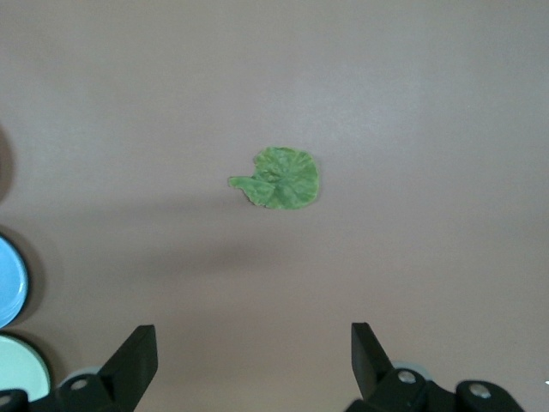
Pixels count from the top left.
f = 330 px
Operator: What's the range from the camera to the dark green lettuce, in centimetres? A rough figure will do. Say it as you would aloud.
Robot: Fifty-five centimetres.
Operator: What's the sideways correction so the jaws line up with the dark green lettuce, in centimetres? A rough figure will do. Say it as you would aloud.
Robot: Two centimetres to the right.
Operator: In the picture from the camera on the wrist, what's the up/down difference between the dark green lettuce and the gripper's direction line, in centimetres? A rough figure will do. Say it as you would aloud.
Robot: Six centimetres up.
